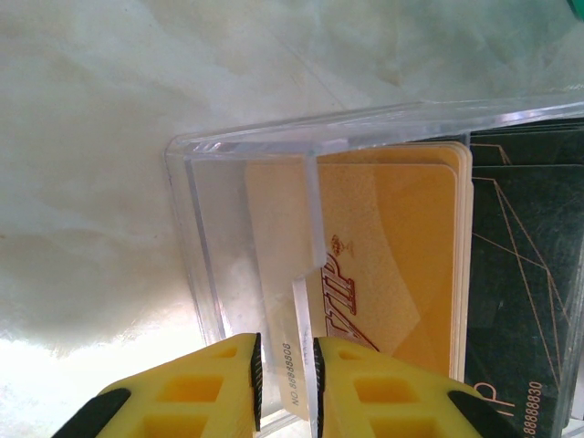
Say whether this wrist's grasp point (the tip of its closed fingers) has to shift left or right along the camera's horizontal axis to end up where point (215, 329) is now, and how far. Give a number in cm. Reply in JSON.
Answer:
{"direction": "left", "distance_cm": 2.3}

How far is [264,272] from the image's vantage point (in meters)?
0.11

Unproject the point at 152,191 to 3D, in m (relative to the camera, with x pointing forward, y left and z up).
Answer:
(0.097, 0.036, 0.008)

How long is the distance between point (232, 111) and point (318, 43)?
3.5cm

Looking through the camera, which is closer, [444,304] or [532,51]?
[444,304]

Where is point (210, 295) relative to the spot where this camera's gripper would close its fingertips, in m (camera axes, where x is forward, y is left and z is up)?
(0.017, 0.024, 0.012)

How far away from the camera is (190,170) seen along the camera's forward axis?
100 millimetres

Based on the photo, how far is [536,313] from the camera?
8.7 cm

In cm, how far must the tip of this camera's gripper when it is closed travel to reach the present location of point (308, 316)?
1.5

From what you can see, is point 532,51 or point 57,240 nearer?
point 57,240

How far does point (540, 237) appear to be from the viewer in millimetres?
81

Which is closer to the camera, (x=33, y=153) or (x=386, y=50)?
(x=33, y=153)

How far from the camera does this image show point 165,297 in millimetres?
105

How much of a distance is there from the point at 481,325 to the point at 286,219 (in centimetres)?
5.8

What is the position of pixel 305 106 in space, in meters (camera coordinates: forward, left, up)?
(0.111, -0.006, 0.036)

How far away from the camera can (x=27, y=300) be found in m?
0.09

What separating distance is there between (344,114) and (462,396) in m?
0.09

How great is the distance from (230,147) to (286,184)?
0.02 metres

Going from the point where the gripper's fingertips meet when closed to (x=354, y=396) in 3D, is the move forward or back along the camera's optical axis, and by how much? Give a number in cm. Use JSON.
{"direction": "back", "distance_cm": 3.2}

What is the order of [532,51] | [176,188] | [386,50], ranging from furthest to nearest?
[532,51]
[386,50]
[176,188]

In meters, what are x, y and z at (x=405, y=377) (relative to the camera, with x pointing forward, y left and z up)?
(0.069, -0.023, -0.030)

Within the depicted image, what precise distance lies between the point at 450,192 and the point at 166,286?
0.260ft

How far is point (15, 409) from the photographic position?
94 mm

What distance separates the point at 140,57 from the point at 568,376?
0.13m

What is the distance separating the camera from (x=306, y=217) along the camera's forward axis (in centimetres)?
9.3

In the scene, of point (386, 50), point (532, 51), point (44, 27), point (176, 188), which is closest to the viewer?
point (44, 27)

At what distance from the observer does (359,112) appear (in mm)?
120
